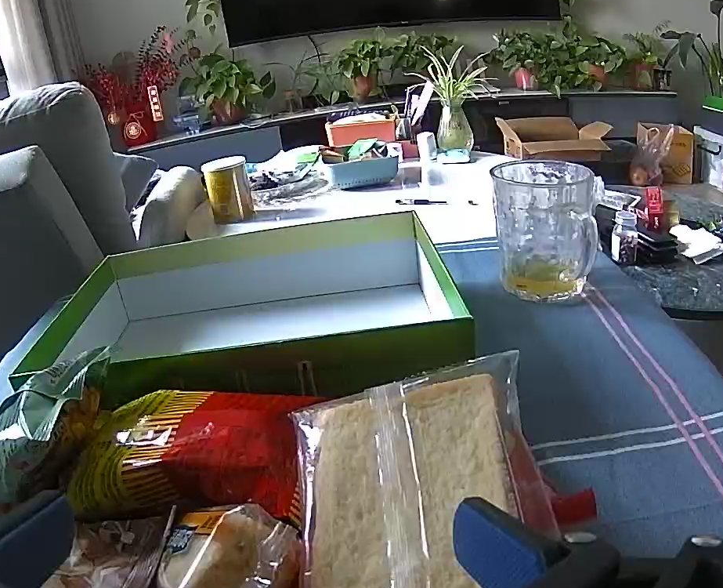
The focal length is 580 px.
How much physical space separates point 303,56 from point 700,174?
6.422 ft

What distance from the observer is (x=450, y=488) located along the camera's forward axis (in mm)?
183

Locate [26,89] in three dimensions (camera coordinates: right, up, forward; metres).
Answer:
(-1.318, 0.879, 1.993)

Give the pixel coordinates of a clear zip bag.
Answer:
(399, 488)

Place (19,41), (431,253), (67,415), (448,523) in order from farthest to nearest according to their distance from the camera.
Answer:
1. (19,41)
2. (431,253)
3. (67,415)
4. (448,523)

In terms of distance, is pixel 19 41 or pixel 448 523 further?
pixel 19 41

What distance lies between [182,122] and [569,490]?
2.473 metres

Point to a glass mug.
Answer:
(544,230)

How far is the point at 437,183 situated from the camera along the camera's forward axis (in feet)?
3.825

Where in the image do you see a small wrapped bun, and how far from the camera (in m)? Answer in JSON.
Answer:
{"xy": [225, 567], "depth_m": 0.169}

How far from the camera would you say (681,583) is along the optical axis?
0.069 m

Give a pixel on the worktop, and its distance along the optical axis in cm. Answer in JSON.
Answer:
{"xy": [648, 404], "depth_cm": 32.2}

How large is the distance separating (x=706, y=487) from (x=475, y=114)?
7.947ft

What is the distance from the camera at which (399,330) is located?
0.986ft

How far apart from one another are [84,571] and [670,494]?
0.914 ft

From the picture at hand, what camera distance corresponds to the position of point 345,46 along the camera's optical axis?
8.216 ft

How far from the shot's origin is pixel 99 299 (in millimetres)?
446

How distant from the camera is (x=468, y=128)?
136.3 centimetres

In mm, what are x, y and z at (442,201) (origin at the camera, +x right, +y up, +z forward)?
(150, 169, 1050)

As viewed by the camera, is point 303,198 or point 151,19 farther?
point 151,19

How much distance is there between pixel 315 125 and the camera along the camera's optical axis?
96.37 inches
